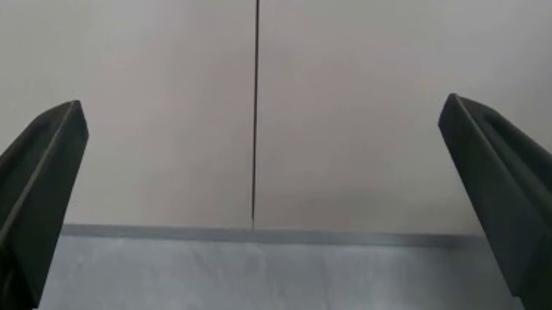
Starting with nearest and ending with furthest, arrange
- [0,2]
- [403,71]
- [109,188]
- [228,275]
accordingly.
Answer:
[0,2] → [403,71] → [109,188] → [228,275]

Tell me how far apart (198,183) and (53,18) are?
0.28 m

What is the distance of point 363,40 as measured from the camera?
0.48 metres

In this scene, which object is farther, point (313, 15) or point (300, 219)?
point (300, 219)

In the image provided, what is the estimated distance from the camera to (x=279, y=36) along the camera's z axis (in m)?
0.47

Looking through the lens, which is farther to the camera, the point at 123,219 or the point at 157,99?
the point at 123,219

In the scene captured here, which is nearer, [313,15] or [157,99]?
[313,15]

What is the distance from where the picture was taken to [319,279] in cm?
79.8

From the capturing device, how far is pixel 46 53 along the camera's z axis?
48.1 centimetres

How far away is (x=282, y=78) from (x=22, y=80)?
0.947ft

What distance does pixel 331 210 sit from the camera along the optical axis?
69.0cm

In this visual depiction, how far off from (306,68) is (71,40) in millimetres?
245

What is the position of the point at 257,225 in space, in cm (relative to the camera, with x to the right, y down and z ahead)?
(-3.0, 10.3, 71.6)

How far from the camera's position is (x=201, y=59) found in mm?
493

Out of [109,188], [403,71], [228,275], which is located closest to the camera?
[403,71]

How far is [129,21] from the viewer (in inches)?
17.97

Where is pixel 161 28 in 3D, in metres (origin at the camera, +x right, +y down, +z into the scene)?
(-0.115, -0.126, 0.463)

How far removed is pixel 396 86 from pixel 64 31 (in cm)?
35.2

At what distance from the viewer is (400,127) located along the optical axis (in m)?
0.57

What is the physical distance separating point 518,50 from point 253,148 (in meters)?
0.30

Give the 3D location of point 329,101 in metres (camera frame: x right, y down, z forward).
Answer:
(0.057, -0.061, 0.540)

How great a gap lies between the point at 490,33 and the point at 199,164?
0.36m

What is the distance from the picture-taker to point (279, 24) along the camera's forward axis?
46.5cm
